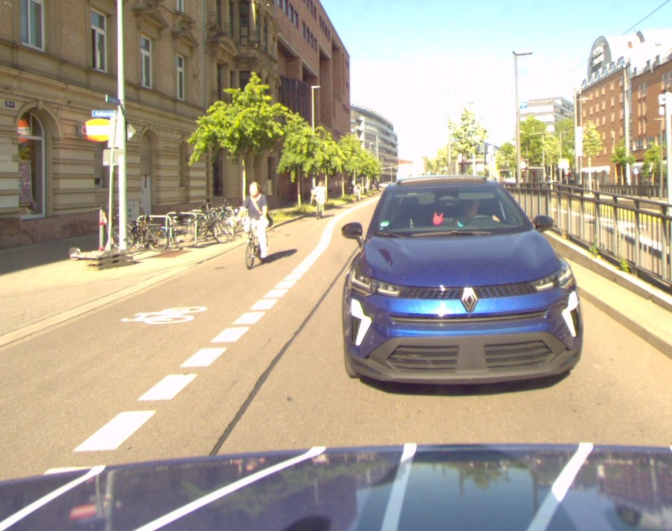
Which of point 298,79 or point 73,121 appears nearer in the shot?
point 73,121

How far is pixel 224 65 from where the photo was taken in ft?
90.4

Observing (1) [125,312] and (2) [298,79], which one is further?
(2) [298,79]

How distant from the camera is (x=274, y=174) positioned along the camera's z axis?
37.8 m

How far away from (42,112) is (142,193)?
6.37m

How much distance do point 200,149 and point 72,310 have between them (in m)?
13.9

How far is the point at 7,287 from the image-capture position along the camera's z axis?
405 inches

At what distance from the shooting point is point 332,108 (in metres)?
61.7

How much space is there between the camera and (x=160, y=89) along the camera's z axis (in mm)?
21447

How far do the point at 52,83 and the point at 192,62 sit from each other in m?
9.70

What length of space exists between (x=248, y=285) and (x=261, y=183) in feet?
83.1

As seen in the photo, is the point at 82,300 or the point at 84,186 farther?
the point at 84,186

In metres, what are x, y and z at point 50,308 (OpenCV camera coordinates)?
(-4.06, 0.53, 8.53)

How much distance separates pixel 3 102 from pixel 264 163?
20380 mm

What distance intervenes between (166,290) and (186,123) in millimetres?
16061

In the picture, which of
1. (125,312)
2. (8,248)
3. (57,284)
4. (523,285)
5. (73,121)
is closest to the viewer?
(523,285)

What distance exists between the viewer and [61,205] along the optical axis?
16.4 m

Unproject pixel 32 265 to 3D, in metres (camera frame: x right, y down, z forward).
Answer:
(-6.41, -0.13, 12.54)

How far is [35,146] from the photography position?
16145 millimetres

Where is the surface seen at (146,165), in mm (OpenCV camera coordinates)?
(-7229, -4069, 21451)

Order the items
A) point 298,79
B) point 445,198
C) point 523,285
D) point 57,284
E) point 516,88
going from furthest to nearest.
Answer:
point 298,79, point 516,88, point 57,284, point 445,198, point 523,285

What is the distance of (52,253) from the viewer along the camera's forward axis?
14295 mm

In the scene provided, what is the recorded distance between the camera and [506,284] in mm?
3494
